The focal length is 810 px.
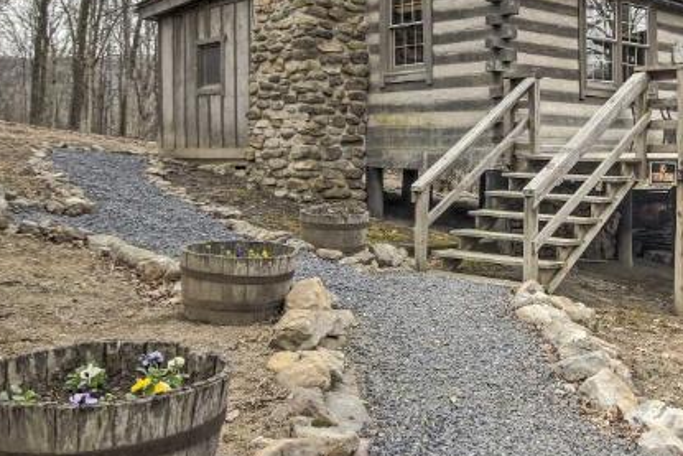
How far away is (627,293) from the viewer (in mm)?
10219

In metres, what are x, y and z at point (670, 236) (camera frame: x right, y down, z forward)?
(6.35, 0.21, 14.97)

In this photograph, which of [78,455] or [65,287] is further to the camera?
[65,287]

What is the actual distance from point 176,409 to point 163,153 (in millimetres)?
14017

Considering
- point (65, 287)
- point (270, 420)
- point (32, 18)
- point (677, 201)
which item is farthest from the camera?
point (32, 18)

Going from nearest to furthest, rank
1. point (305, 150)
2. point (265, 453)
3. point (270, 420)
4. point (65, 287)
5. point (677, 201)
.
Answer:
point (265, 453) < point (270, 420) < point (65, 287) < point (677, 201) < point (305, 150)

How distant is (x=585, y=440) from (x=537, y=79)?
6927mm

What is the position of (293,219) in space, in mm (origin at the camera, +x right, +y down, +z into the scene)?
(-588, -141, 11756)

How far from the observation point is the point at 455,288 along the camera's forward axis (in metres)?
8.10

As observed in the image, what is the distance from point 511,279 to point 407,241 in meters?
2.39

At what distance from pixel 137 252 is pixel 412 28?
19.2ft

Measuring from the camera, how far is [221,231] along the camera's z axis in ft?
34.1

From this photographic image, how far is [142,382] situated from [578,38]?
31.7 ft

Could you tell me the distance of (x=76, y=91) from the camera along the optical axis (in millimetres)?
26917

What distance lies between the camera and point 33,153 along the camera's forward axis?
46.9 ft

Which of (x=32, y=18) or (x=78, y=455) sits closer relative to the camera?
(x=78, y=455)

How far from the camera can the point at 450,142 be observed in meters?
11.8

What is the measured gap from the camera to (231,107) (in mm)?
15087

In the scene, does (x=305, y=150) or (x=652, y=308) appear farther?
(x=305, y=150)

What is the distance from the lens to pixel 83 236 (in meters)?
9.22

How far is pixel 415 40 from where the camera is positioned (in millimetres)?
12389

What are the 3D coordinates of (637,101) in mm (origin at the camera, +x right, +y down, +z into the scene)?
(3717, -1584, 9701)

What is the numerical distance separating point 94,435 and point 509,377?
10.8ft
